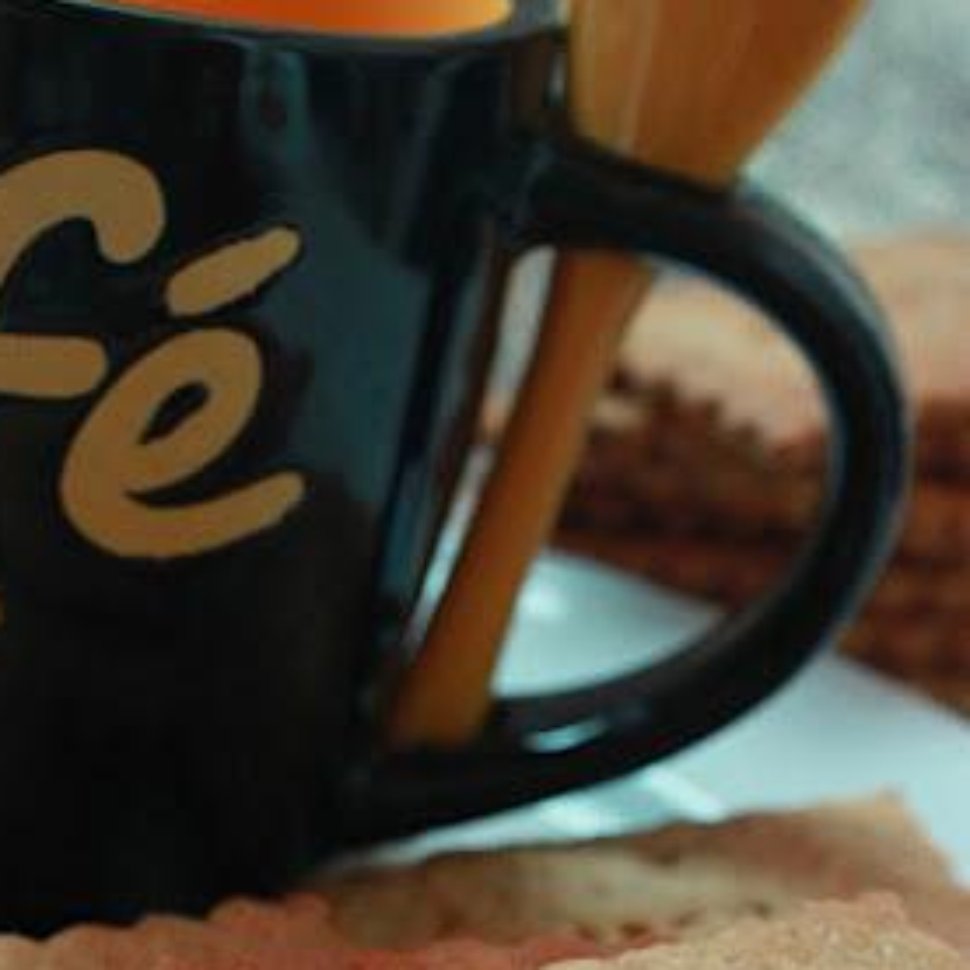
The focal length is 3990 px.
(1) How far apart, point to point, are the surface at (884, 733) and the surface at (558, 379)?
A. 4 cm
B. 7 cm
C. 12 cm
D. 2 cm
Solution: B
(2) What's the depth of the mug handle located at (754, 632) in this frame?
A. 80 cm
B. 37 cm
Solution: B
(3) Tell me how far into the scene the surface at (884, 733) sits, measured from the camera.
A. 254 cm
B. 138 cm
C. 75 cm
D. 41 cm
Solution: D
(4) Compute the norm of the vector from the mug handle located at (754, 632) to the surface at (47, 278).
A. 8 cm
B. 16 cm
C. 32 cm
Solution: A
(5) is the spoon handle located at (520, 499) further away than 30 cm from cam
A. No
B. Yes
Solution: B
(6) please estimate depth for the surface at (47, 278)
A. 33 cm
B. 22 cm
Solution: A
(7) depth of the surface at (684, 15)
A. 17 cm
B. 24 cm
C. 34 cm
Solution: C
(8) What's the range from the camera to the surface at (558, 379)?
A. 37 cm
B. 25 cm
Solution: A
